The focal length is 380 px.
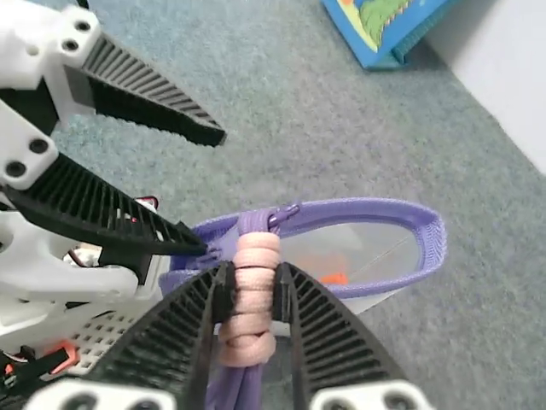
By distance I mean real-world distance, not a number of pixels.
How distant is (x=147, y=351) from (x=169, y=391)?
0.014 metres

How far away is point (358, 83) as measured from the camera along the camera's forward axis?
546 millimetres

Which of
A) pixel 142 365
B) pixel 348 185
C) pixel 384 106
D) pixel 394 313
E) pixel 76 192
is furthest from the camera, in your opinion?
pixel 384 106

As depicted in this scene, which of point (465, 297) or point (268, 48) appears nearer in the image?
point (465, 297)

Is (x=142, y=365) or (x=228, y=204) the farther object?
(x=228, y=204)

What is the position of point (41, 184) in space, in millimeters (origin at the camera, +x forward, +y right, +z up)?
(148, -92, 8)

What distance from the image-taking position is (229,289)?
0.420 ft

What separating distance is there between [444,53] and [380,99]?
0.540 feet

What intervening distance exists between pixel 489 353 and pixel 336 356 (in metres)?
0.347

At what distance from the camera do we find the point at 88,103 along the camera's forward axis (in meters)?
0.174

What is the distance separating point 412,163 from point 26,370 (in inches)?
17.22

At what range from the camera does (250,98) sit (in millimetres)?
492

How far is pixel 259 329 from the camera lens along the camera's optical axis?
13.2 centimetres

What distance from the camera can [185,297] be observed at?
109 mm

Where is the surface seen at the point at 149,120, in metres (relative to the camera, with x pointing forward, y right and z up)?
(0.174, -0.059, 0.038)

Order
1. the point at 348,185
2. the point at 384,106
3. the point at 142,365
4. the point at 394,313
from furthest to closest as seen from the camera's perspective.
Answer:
the point at 384,106 → the point at 348,185 → the point at 394,313 → the point at 142,365

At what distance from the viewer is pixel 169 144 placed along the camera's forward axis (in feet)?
1.416

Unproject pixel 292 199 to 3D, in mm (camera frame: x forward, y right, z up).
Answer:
(420, 12, 7)

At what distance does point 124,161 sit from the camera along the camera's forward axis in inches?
16.12

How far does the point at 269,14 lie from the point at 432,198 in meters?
0.377

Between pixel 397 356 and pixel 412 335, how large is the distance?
0.088 feet

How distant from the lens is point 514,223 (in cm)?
45.8

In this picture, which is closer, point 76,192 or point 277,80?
point 76,192
